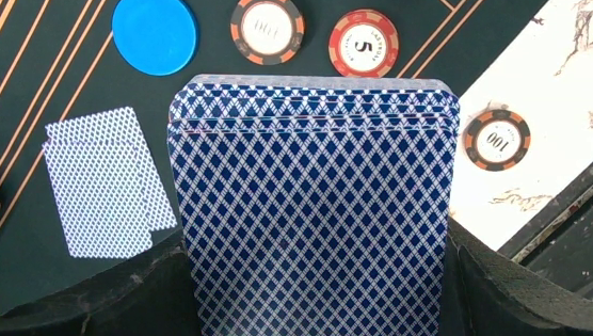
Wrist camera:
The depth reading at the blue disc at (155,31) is 28 centimetres.
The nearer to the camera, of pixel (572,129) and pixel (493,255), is pixel (493,255).
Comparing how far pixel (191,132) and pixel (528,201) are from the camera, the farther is pixel (528,201).
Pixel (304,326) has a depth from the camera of 12 centimetres.
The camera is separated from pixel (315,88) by 10 centimetres.
